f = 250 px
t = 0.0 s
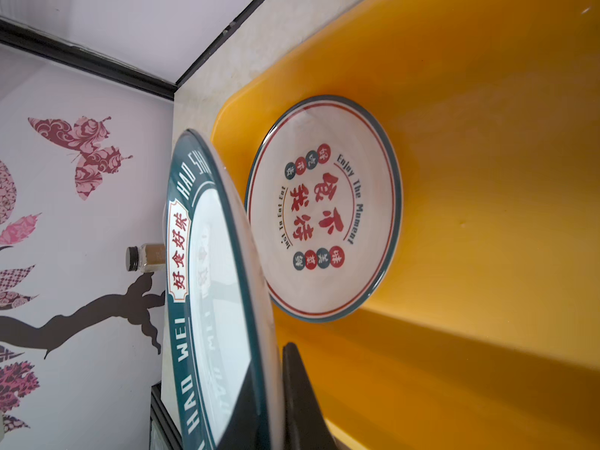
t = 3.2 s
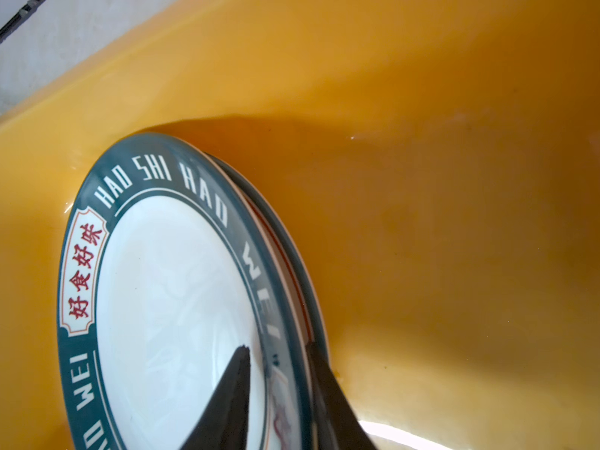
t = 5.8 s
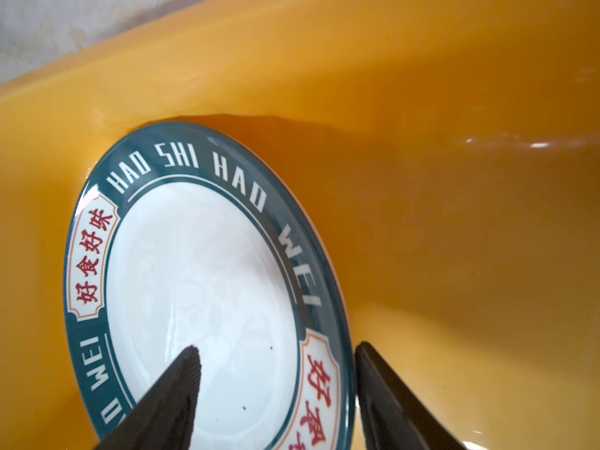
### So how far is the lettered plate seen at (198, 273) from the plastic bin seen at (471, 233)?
about 12.9 centimetres

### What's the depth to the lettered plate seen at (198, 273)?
about 13.7 centimetres

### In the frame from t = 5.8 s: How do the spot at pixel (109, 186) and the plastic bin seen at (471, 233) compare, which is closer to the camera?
the plastic bin seen at (471, 233)

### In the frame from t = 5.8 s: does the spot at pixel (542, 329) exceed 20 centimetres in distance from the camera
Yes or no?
no

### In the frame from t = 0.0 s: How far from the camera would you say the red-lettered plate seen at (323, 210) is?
about 24.4 centimetres

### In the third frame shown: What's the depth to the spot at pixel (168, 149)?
about 12.0 centimetres

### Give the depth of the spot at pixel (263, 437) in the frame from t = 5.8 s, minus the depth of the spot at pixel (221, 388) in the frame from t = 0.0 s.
-3.4 centimetres

